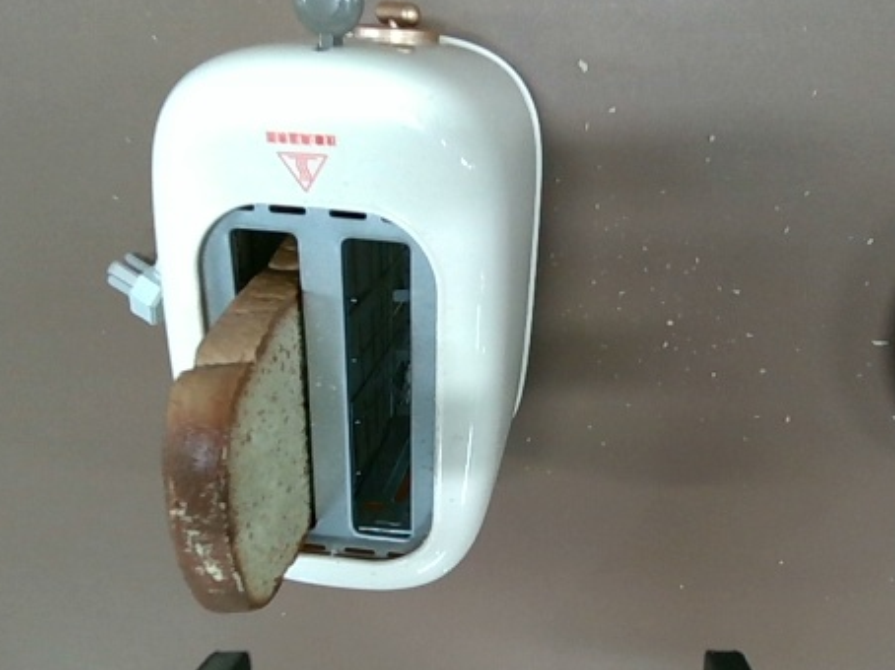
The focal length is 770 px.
The horizontal direction the white toaster must move in the image to reach the bread slice is left.
Along the image's vertical axis, the bread slice is displaced from the white toaster in this direction: down.
